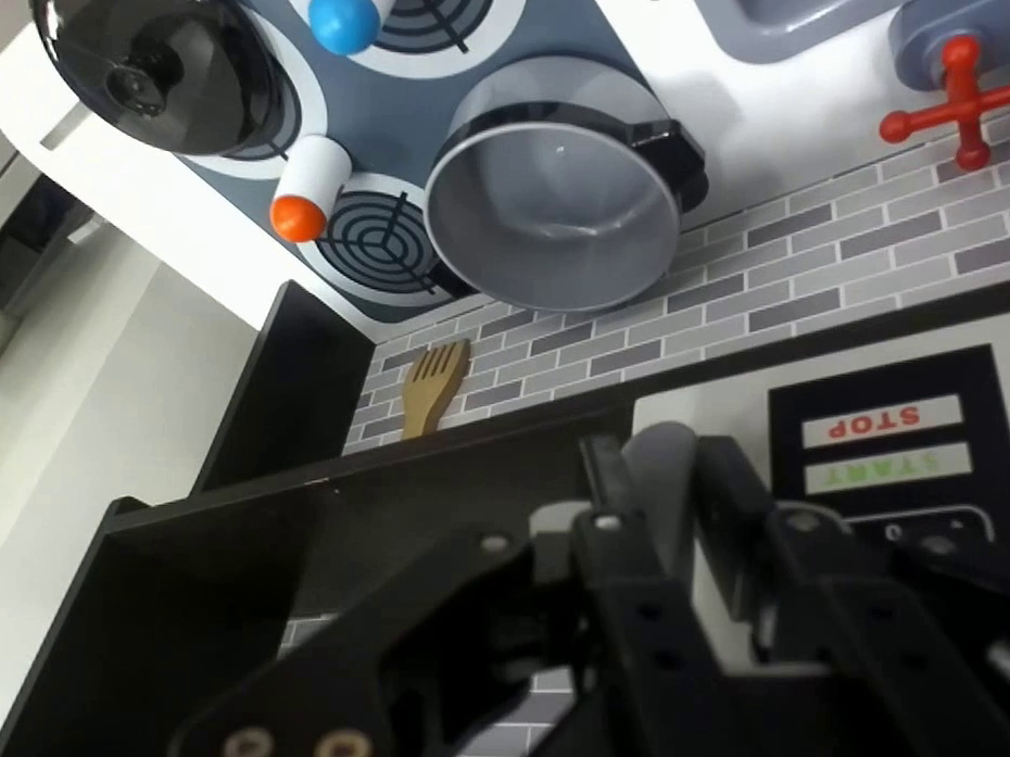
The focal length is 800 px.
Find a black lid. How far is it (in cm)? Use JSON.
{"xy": [165, 63], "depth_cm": 39.8}
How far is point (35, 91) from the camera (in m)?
0.445
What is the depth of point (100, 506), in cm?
70.9
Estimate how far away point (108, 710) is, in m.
0.395
